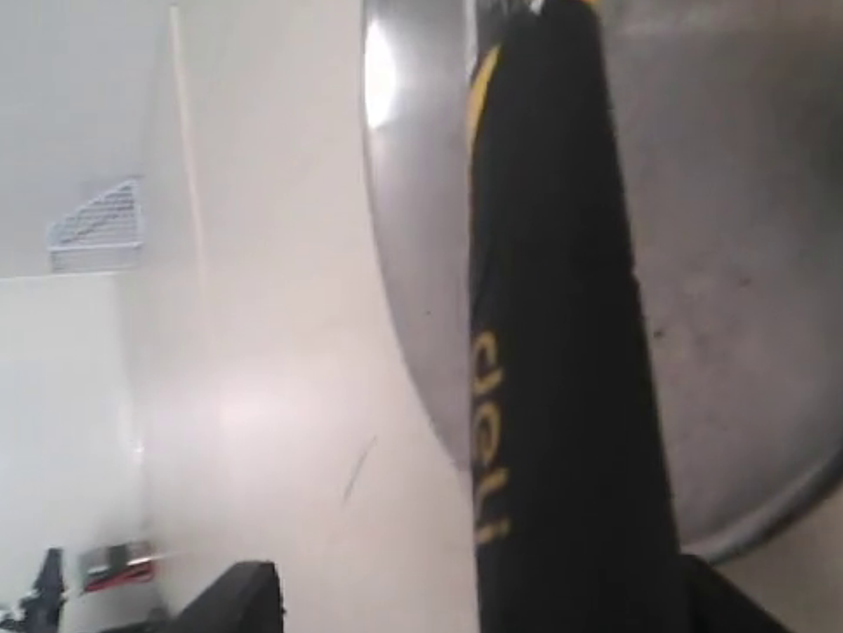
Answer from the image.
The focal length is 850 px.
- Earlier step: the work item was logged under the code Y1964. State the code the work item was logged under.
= The work item was logged under the code Y1964.
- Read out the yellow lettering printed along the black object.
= The yellow lettering reads "deli".
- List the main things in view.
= Black handle, round metal dish, pale surface, slatted vent, dark gripper tips
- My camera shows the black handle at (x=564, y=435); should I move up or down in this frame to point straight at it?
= up
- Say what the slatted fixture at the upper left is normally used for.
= It is normally used to let air pass through.
